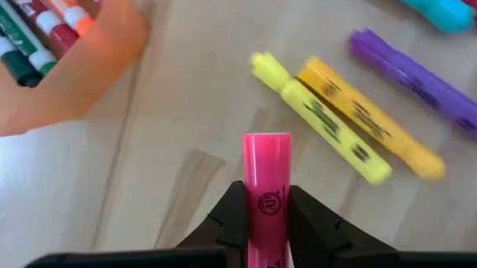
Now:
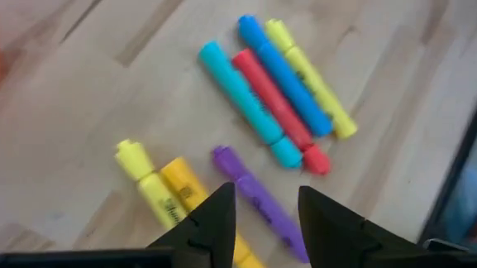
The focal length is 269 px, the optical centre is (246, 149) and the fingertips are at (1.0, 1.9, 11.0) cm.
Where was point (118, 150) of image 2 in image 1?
[253, 66]
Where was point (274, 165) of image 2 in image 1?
[429, 37]
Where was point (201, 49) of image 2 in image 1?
out of view
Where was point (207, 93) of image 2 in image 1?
out of view
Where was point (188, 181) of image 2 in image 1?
[327, 80]
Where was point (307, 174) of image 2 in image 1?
out of view
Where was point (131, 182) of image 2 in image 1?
[274, 92]
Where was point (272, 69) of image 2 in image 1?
out of view
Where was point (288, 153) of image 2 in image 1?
[451, 12]
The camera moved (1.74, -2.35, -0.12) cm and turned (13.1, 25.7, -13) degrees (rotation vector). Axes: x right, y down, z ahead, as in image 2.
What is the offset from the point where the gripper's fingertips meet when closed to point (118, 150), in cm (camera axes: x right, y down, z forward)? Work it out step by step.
Match in image 1: (253, 66)
Lens distortion: small
With the camera's turn undone = (253, 66) rotated by (-13.1, -25.7, 13) degrees = (141, 116)
Disparity in y = 116 - 150 = -34 px
Pixels from centre = 116 - 149 = -33 px
Depth = (focal length * move down - pixels from centre * move ahead) / disparity = (269 * (-2.35) - (-33) * (-0.12)) / (-34) = (-632.15 - 3.96) / (-34) = -636.11 / (-34) = 18.7 cm
Right of the camera = (x - centre x) * depth / focal length = (118 - 246) * 18.7 / 269 = -8.9 cm
Down from the camera = (y - centre y) * depth / focal length = (150 - 149) * 18.7 / 269 = 0.1 cm
From the fingertips = (right, down, depth) - fingertips = (-8.9, 0.1, 18.7) - (1.0, 1.9, 11.0) = (-9.9, -1.8, 7.7) cm
Between the fingers? no
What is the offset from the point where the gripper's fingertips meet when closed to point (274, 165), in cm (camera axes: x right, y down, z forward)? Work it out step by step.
Match in image 1: (429, 37)
Lens distortion: small
With the camera's turn undone = (429, 37) rotated by (-13.1, -25.7, 13) degrees = (292, 139)
Disparity in y = 139 - 165 = -26 px
Pixels from centre = 139 - 149 = -10 px
Depth = (focal length * move down - pixels from centre * move ahead) / disparity = (269 * (-2.35) - (-10) * (-0.12)) / (-26) = (-632.15 - 1.2) / (-26) = -633.35 / (-26) = 24.4 cm
Right of the camera = (x - centre x) * depth / focal length = (274 - 246) * 24.4 / 269 = 2.5 cm
Down from the camera = (y - centre y) * depth / focal length = (165 - 149) * 24.4 / 269 = 1.5 cm
From the fingertips = (right, down, depth) - fingertips = (2.5, 1.5, 24.4) - (1.0, 1.9, 11.0) = (1.5, -0.4, 13.4) cm
Between the fingers? no
